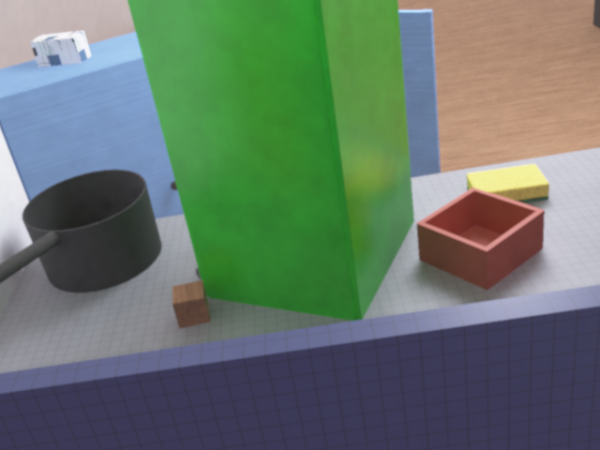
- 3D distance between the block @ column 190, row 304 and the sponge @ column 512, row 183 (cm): 54.0
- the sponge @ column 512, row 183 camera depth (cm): 112.2
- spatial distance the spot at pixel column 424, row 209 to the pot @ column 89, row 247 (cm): 53.1
